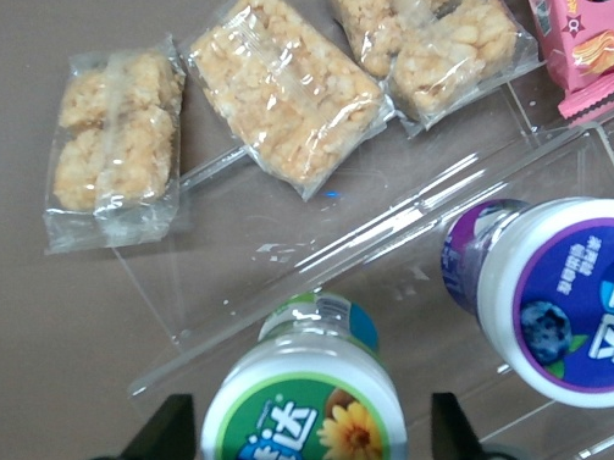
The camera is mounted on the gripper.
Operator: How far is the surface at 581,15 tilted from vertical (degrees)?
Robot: ~85°.
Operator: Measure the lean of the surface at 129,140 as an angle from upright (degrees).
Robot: ~66°.
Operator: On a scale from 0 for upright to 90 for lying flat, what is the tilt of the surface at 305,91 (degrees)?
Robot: ~66°.
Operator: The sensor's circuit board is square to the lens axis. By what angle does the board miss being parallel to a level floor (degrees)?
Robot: ~7°.
